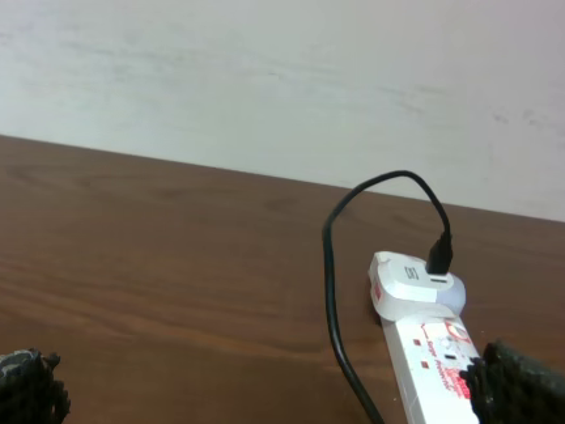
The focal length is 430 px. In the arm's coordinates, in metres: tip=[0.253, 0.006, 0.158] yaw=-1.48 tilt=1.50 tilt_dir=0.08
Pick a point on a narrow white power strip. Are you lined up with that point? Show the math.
Narrow white power strip: at (434, 380)
Going straight down, the gripper lands: below the image
Offset right in the image: about 0.142 m
Offset up in the image: about 0.145 m
Image right, in the arm's axes = (cos(yaw), sin(yaw)) = (cos(-1.48), sin(-1.48)) = (0.091, -0.996)
Image up, in the arm's axes = (-sin(yaw), cos(yaw)) = (0.996, 0.091)
Move = offset right * image right + offset up * image up = 0.142 * (0.091, -0.996) + 0.145 * (0.996, 0.091) = (0.157, -0.128) m
Goal = tip + move = (0.253, 0.006) + (0.157, -0.128) = (0.410, -0.122) m
Distance to move = sqrt(0.157^2 + (-0.128)^2) = 0.203 m
Lined up (within 0.02 m)? 0.203 >= 0.02, so no
